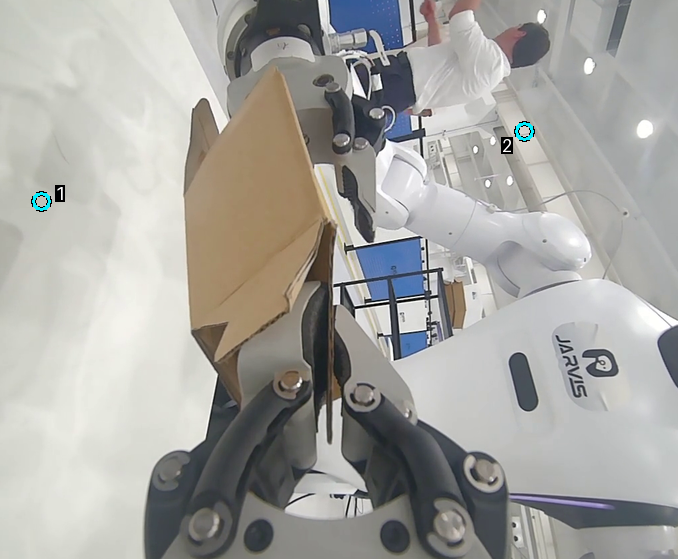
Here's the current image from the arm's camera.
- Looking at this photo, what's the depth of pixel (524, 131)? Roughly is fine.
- About 5.3 metres.
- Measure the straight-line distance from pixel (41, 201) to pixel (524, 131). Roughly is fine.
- About 6.4 metres.
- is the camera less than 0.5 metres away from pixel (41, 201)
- Yes.
